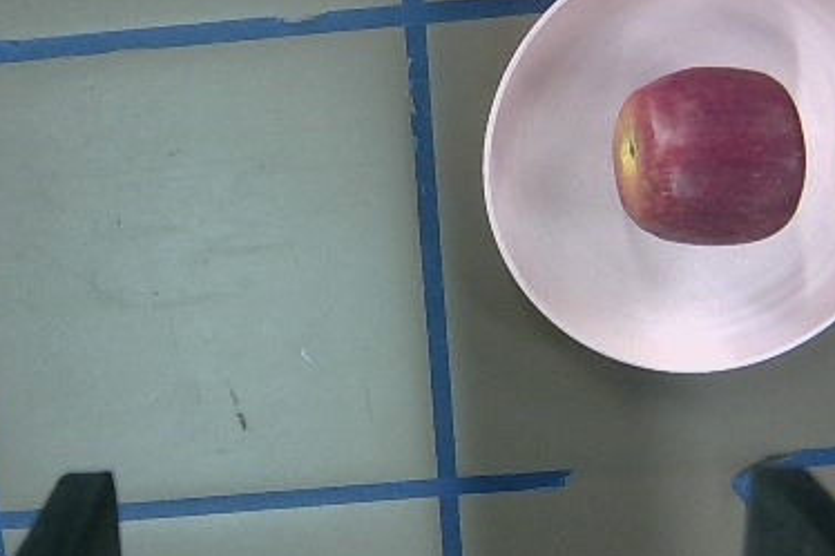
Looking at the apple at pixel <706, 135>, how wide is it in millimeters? In reality, the apple at pixel <706, 135> is 75 millimeters wide.
